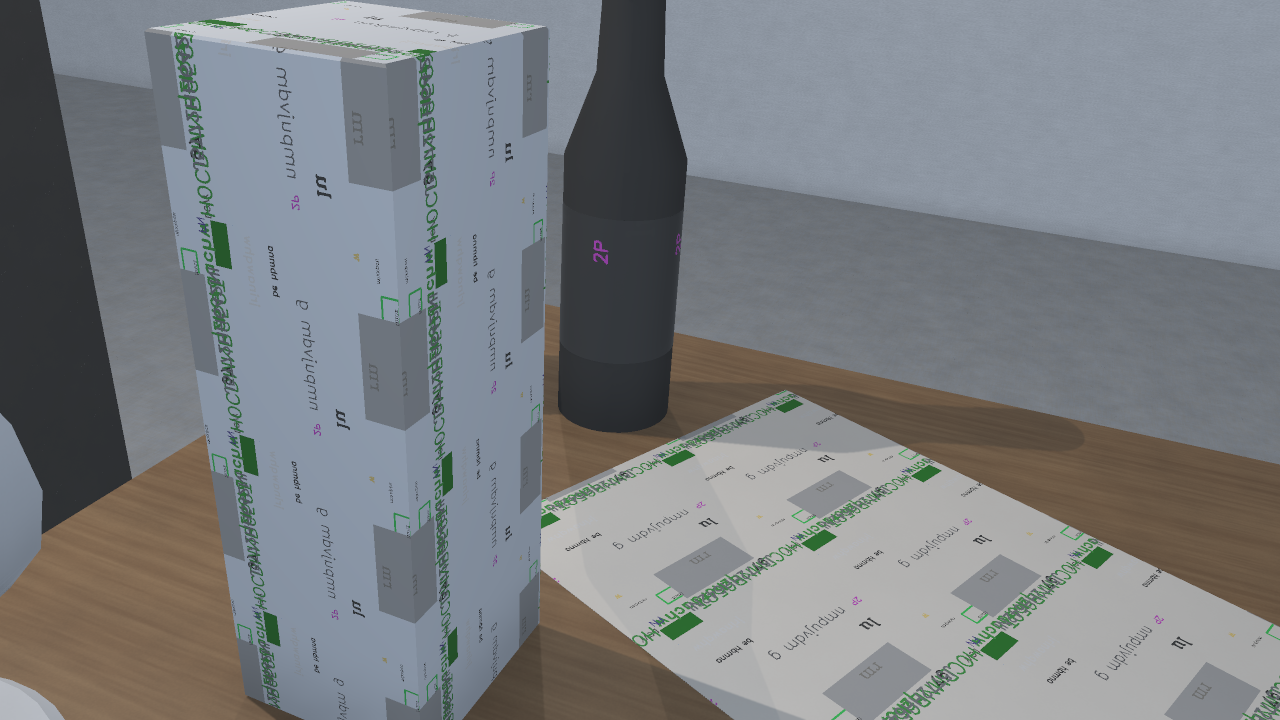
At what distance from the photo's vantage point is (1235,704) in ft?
1.225

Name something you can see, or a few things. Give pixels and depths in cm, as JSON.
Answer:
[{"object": "box", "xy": [366, 340], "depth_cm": 26.3}]

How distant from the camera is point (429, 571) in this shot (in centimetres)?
30.0

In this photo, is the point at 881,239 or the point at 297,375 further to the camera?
the point at 881,239

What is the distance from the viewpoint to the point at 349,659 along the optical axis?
31.8 centimetres

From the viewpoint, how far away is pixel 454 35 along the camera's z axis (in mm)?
269

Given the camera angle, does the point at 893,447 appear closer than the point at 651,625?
No

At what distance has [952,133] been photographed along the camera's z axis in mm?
2855

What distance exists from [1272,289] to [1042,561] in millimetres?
2558

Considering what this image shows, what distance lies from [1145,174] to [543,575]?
9.044 feet

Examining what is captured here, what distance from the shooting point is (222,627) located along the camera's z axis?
1.245 feet

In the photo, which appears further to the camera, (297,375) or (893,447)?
(893,447)

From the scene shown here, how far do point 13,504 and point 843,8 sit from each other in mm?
2861

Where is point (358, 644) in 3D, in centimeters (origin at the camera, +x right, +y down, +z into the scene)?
(-8.7, 8.8, 31.3)

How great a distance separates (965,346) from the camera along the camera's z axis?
83.97 inches

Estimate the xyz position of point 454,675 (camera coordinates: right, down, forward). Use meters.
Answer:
(-0.061, 0.103, 0.331)

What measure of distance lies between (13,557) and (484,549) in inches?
5.18

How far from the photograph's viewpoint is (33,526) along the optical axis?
26.4 cm
